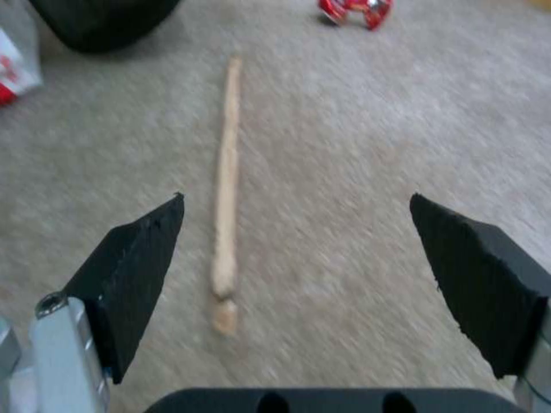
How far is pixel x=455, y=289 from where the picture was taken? 9.7cm
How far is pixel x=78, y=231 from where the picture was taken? 20.7cm
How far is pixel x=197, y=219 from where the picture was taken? 22.4cm
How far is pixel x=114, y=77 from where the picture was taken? 31.7cm
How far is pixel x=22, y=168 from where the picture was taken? 23.2cm
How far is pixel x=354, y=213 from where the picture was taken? 24.5cm
